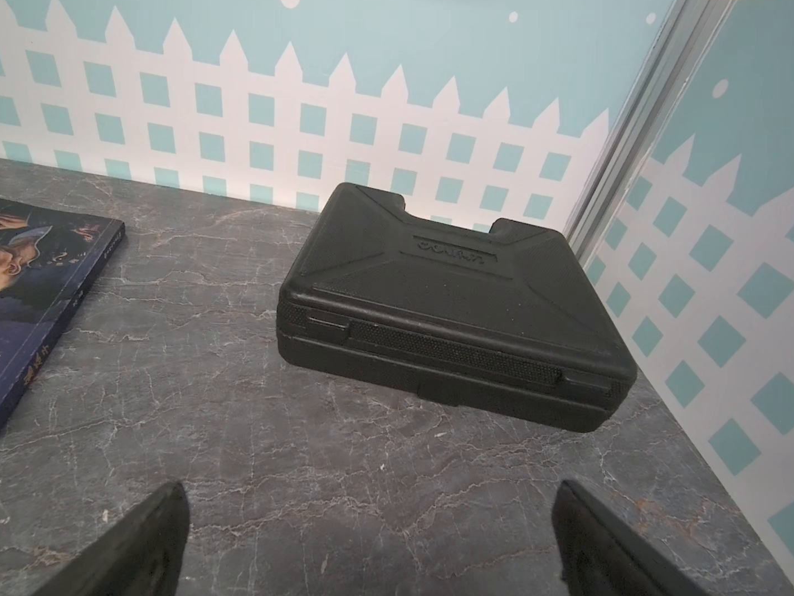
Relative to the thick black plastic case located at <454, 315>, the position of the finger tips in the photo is lower.
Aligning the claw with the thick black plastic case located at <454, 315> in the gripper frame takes 0.051 metres right and 0.029 metres down.
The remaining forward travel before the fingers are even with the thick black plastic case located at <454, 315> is 0.148 metres.
